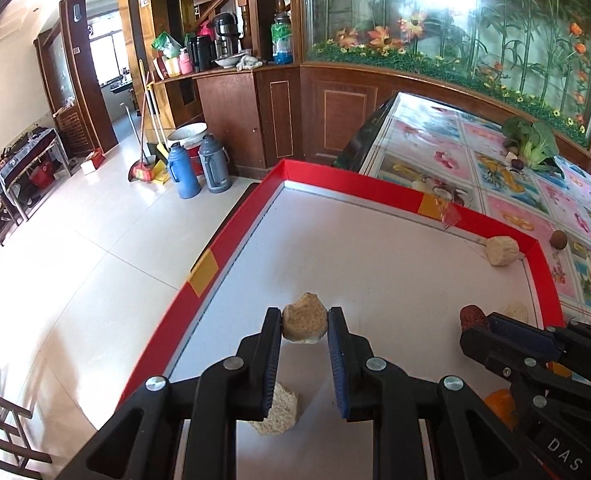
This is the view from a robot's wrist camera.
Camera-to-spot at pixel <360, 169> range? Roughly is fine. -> Around 26 centimetres.
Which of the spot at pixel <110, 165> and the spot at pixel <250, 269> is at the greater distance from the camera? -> the spot at pixel <110, 165>
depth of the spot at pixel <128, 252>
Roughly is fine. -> That's 126 centimetres.
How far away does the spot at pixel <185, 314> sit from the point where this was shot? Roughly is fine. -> Roughly 13 centimetres.
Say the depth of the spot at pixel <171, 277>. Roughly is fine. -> Looks like 113 centimetres.
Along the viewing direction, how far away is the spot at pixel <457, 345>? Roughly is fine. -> Roughly 13 centimetres.
